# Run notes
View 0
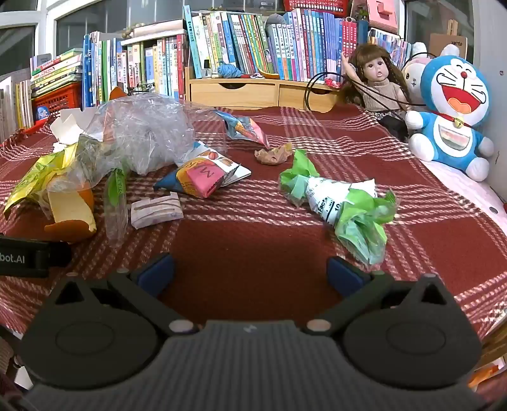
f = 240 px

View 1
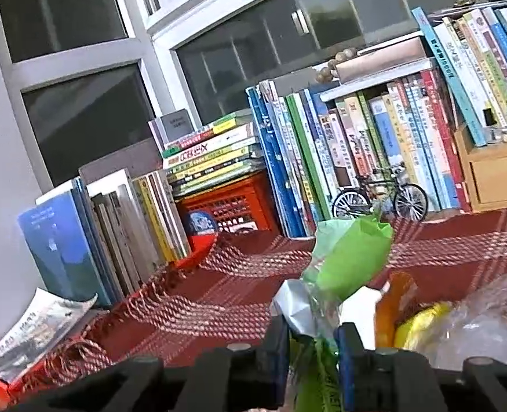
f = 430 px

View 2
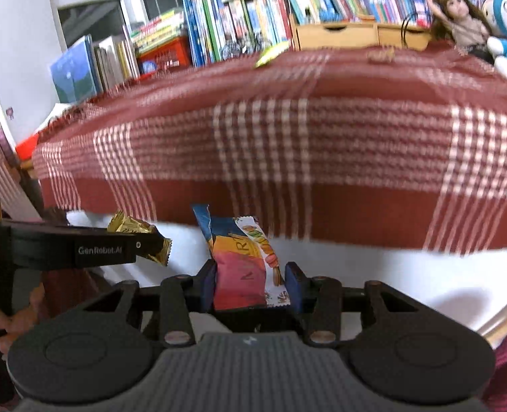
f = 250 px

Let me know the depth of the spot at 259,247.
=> 13.9 cm
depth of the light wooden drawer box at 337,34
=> 57.6 cm
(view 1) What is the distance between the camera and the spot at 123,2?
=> 110.6 cm
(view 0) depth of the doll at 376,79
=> 46.2 cm
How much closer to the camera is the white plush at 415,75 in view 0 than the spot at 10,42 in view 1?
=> 43.0 cm
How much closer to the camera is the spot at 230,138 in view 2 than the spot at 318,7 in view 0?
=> 27.9 cm
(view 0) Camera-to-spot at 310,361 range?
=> 4.5 cm
